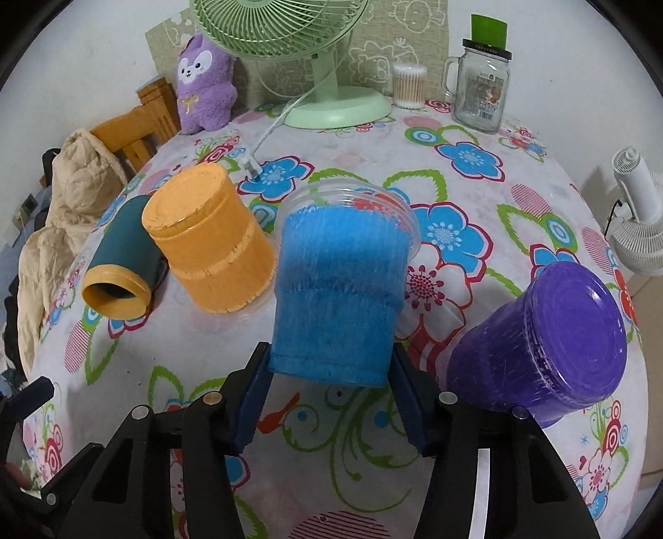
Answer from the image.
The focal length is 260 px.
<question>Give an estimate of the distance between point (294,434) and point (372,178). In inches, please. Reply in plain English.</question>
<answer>Going straight from point (294,434) to point (372,178) covers 8.4 inches.</answer>
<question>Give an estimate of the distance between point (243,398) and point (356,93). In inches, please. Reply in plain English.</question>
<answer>Going straight from point (243,398) to point (356,93) covers 16.8 inches.</answer>
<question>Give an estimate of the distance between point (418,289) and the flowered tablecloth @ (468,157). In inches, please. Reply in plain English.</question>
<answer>Going straight from point (418,289) to the flowered tablecloth @ (468,157) covers 7.7 inches.</answer>
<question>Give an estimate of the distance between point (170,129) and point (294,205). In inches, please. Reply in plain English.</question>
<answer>Going straight from point (170,129) to point (294,205) covers 22.0 inches.</answer>
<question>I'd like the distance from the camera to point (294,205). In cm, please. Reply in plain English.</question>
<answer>Point (294,205) has a depth from the camera of 11.0 centimeters.</answer>
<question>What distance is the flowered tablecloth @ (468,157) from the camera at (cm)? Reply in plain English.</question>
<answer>The flowered tablecloth @ (468,157) lies at roughly 23.4 centimeters from the camera.</answer>
